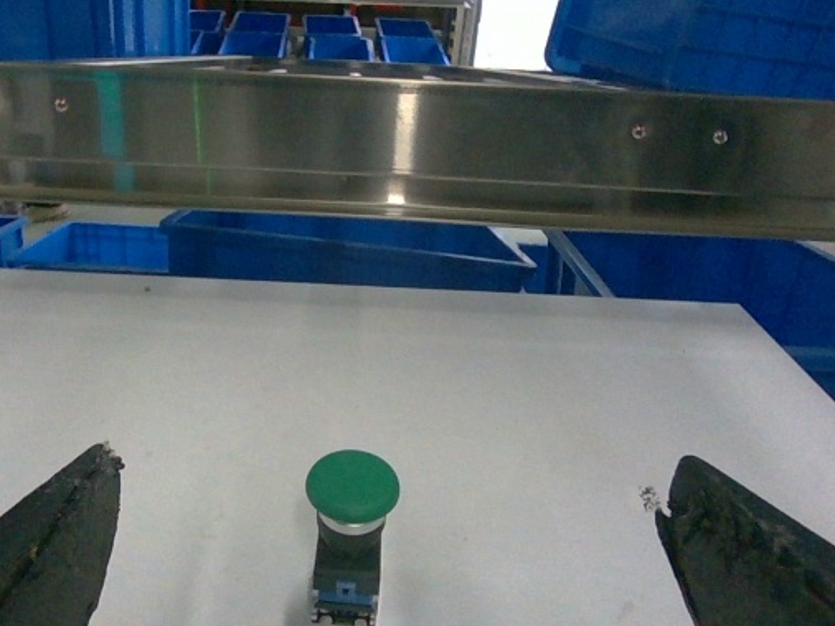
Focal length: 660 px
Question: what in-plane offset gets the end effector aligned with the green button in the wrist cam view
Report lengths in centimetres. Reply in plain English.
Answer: Relative to where the gripper currently aims, the green button lies 0.2 cm left and 14.7 cm down.

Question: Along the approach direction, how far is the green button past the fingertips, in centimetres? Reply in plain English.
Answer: The forward offset of the green button from the gripper's fingertips along the gripper's pointing direction is 10.9 cm.

